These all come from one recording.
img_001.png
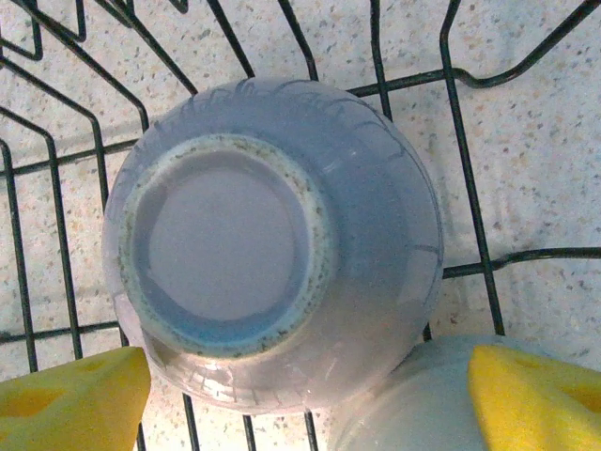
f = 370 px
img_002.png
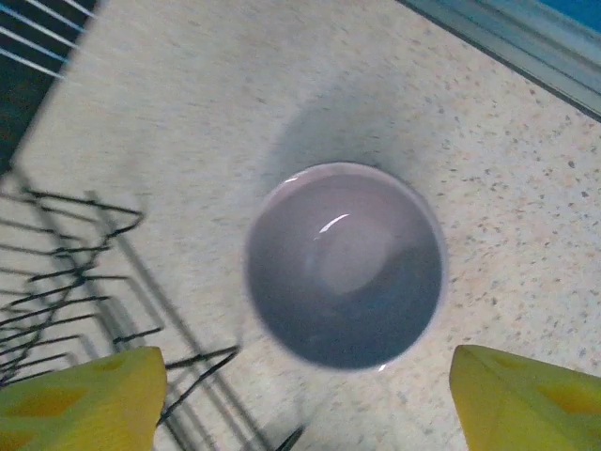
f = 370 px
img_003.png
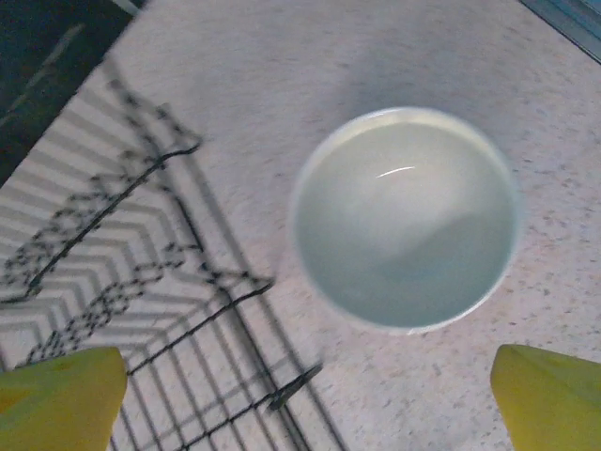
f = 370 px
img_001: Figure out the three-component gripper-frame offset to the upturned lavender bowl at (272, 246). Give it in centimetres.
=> 0.8 centimeters left, 3.4 centimeters up, 0.1 centimeters forward
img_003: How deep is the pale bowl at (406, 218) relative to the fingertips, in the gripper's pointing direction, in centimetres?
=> around 17.7 centimeters
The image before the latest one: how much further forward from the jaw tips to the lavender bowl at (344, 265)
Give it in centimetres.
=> around 15.4 centimeters
